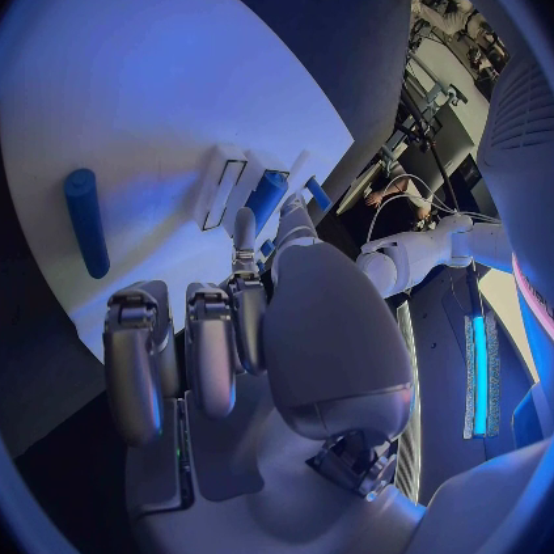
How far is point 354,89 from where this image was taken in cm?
14.8

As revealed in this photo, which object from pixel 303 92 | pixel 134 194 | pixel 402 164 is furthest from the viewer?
pixel 402 164

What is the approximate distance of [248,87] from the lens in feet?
0.251

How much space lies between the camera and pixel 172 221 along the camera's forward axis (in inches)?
4.45

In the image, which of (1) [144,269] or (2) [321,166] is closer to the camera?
(1) [144,269]

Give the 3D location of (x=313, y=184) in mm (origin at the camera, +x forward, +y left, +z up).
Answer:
(231, -52, 104)

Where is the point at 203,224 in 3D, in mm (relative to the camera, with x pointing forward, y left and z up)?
(127, 57, 32)

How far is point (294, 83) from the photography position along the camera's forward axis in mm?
94

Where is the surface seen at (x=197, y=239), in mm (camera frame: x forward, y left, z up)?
(154, 75, 28)

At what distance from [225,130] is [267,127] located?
38 mm

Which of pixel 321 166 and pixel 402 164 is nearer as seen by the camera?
pixel 321 166

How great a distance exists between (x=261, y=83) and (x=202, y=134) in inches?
1.71

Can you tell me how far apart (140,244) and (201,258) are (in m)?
0.088

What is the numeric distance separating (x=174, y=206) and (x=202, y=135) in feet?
0.145

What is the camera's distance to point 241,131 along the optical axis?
0.100m

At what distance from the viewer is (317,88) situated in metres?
0.111

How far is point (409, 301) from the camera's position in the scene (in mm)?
2591

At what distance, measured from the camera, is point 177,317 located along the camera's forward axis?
0.823ft

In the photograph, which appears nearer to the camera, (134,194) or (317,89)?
(134,194)

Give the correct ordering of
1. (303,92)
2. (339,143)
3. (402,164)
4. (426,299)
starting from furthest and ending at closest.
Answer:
(426,299), (402,164), (339,143), (303,92)

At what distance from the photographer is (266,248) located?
301mm

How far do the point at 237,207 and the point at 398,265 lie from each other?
35.9cm

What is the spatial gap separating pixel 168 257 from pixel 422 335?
2905 mm
